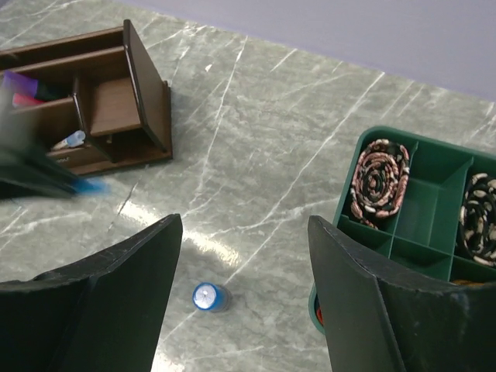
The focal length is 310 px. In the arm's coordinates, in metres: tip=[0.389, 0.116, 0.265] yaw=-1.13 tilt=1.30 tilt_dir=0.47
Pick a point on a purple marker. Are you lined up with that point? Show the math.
Purple marker: pixel (18, 83)
Going straight down, the gripper lands at: (271, 283)
Error right in the image ≈ -0.300 m
Error up in the image ≈ 0.219 m
Image right, in the arm's axes = (cos(yaw), sin(yaw)) = (cos(-1.13), sin(-1.13)) = (0.427, -0.904)
Image up, in the arm's axes = (-sin(yaw), cos(yaw)) = (0.904, 0.427)
Move = error right * image right + error up * image up = -0.300 * (0.427, -0.904) + 0.219 * (0.904, 0.427) = (0.070, 0.365) m
Goal = tip + move = (0.389, 0.116) + (0.070, 0.365) = (0.459, 0.481) m
Length of the move = sqrt(0.070^2 + 0.365^2) = 0.372 m
Lined up (within 0.02 m)? 0.372 >= 0.02, so no
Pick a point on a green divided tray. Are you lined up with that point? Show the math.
Green divided tray: pixel (431, 239)
Going straight down, the gripper lands at: (271, 283)
Error right in the image ≈ 0.199 m
Error up in the image ≈ 0.049 m
Image right, in the arm's axes = (cos(yaw), sin(yaw)) = (cos(-1.13), sin(-1.13)) = (0.427, -0.904)
Image up, in the arm's axes = (-sin(yaw), cos(yaw)) = (0.904, 0.427)
Move = error right * image right + error up * image up = 0.199 * (0.427, -0.904) + 0.049 * (0.904, 0.427) = (0.129, -0.159) m
Goal = tip + move = (0.389, 0.116) + (0.129, -0.159) = (0.518, -0.043) m
Length of the move = sqrt(0.129^2 + (-0.159)^2) = 0.205 m
Lined up (within 0.02 m)? 0.205 >= 0.02, so no
